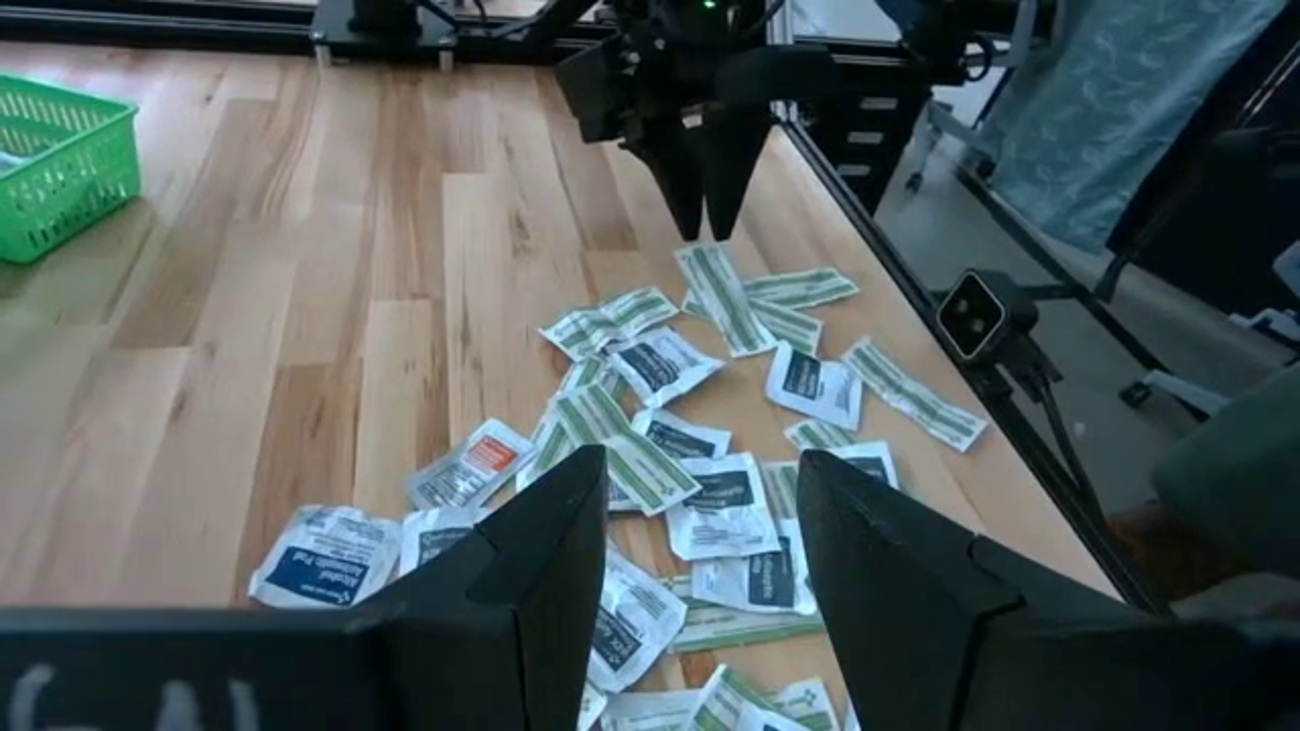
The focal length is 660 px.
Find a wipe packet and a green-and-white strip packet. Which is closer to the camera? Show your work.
Wipe packet: pixel (328, 567), depth ≈ 27.6 cm
Green-and-white strip packet: pixel (949, 423), depth ≈ 38.7 cm
Depths: 27.6 < 38.7
Answer: wipe packet
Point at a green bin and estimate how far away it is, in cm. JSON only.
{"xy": [70, 161], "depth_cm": 37.0}
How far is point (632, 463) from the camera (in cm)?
33.1
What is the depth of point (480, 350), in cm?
37.6
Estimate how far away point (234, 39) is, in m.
0.58
